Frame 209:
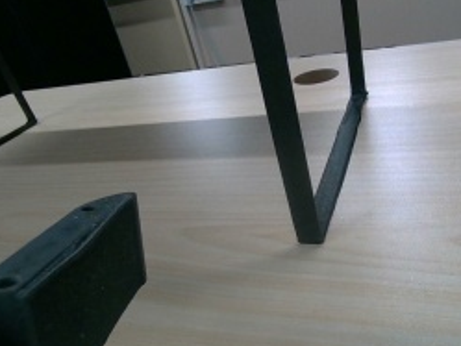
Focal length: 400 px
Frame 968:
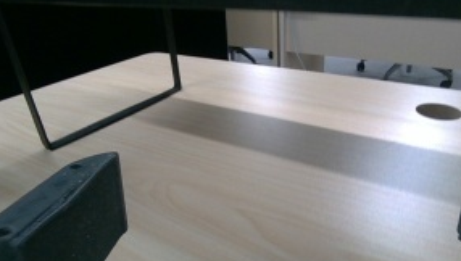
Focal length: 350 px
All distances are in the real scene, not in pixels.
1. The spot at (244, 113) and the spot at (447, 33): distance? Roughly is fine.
123 cm
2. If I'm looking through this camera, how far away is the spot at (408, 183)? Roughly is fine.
30 cm
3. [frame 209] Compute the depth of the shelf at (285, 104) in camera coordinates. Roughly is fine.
20 cm
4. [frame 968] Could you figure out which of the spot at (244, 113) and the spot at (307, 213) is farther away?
the spot at (244, 113)
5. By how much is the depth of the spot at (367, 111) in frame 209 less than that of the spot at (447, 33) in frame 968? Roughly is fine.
92 cm
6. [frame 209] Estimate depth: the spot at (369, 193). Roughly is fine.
26 cm
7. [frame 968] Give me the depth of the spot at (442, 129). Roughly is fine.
38 cm
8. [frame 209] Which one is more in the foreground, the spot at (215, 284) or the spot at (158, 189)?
the spot at (215, 284)
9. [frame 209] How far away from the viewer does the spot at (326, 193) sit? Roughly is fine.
27 cm
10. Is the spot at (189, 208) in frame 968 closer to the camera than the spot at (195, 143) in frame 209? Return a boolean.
true
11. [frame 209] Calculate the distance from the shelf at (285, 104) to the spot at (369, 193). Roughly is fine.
10 cm
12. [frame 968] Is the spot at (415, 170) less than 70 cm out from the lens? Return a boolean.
true
